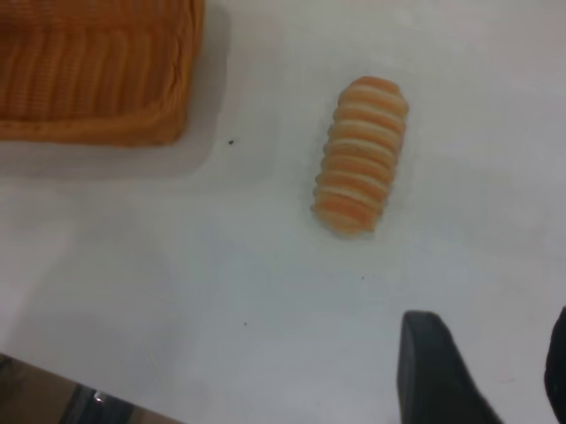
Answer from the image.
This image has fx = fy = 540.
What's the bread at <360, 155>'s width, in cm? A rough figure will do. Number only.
6

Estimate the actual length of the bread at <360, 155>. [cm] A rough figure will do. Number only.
14

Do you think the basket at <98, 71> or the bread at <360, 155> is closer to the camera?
bread

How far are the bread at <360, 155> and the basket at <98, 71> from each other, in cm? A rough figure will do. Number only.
28

